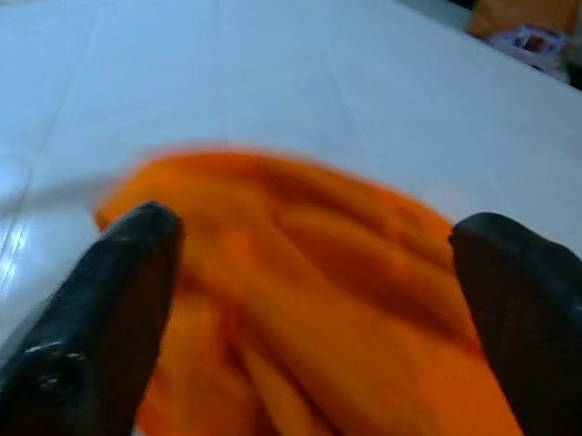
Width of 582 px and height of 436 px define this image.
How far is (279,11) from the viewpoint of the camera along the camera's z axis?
482mm

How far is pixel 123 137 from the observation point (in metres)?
0.27

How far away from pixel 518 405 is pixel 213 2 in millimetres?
468

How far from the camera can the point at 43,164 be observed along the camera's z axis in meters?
0.24

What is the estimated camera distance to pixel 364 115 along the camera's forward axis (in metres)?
0.37

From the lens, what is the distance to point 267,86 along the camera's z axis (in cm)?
35.8

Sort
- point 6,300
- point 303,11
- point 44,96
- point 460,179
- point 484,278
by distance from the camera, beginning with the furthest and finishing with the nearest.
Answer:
point 303,11 > point 460,179 > point 44,96 > point 6,300 > point 484,278

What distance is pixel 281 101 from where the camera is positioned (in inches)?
13.74

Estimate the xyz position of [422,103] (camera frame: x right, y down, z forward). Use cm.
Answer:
(13.0, -11.3, 42.5)

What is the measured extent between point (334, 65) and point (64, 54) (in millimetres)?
239

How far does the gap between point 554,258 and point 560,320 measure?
13mm

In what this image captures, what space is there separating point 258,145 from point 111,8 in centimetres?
20.8

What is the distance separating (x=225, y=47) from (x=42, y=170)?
8.40 inches

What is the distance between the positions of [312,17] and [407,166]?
0.26 meters

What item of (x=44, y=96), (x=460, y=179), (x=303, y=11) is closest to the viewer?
(x=44, y=96)

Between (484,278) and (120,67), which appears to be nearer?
(484,278)

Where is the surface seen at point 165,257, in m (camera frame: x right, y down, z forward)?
(-0.026, 0.008, 0.088)

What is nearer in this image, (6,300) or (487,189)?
(6,300)

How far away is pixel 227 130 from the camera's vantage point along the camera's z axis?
302 millimetres

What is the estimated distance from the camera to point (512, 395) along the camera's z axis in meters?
0.08

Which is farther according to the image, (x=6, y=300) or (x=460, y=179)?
(x=460, y=179)

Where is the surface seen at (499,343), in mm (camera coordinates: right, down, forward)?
(41, 24, 84)

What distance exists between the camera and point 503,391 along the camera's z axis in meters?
0.08
